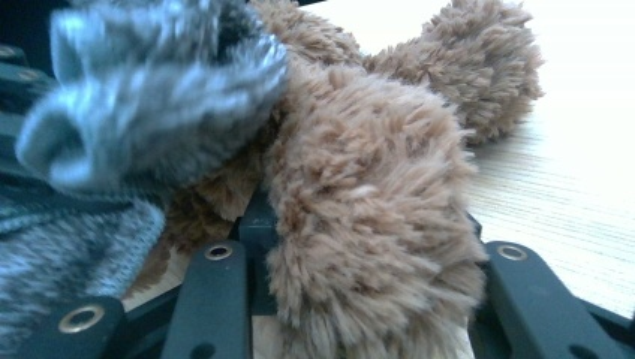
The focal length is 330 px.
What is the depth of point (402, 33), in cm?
31.9
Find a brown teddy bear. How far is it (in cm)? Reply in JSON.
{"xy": [355, 156], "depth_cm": 6.9}
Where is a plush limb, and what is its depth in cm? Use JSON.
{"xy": [472, 56], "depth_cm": 14.2}
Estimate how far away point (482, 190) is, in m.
0.161
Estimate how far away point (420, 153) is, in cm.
7.0
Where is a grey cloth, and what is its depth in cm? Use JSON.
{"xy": [171, 65], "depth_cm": 6.3}
